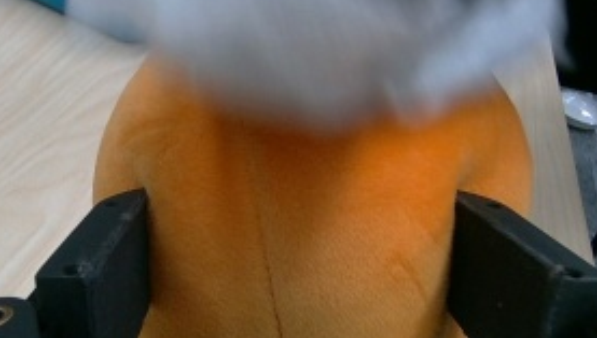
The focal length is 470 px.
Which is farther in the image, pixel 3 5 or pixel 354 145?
pixel 3 5

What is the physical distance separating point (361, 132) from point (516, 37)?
0.101ft

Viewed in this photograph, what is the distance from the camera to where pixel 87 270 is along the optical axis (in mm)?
62

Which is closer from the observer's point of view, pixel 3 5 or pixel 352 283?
pixel 352 283

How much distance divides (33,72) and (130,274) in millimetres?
226

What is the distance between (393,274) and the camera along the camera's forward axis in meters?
0.078

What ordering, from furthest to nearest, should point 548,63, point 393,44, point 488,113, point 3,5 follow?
1. point 548,63
2. point 3,5
3. point 488,113
4. point 393,44

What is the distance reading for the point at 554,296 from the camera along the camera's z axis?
0.067 meters

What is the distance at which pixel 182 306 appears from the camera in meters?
0.080

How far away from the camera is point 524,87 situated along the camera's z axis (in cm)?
32.1

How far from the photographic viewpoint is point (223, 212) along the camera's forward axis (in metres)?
0.077

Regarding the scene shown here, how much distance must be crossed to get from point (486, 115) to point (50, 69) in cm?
24.3

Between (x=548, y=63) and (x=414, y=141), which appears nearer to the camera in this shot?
(x=414, y=141)

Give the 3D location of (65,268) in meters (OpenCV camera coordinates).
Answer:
(-0.033, 0.014, 0.063)

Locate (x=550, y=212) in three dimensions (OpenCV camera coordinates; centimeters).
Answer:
(12.1, 2.1, 23.6)

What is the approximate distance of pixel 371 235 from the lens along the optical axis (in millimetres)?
77

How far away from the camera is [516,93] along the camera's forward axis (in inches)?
12.30

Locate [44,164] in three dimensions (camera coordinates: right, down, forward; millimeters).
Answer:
(-117, -2, 204)

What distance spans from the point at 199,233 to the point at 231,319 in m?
0.016

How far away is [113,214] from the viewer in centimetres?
7.7

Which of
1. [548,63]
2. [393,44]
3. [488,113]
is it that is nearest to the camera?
[393,44]

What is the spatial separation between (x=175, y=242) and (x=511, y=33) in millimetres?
66
